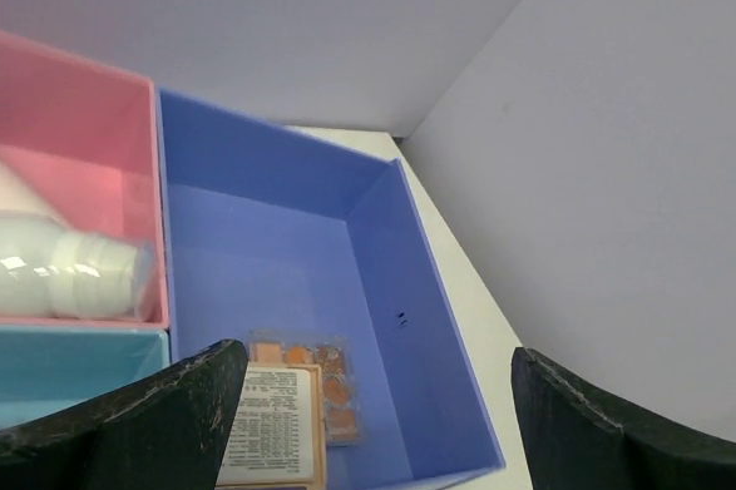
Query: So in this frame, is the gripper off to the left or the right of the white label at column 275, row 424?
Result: Right
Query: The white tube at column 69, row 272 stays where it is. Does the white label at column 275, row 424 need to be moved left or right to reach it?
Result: Left
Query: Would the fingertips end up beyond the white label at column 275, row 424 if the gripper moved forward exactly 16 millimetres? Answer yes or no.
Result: No
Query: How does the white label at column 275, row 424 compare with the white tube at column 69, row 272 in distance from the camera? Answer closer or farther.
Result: Farther
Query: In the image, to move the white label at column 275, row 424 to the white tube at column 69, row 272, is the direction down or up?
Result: Up
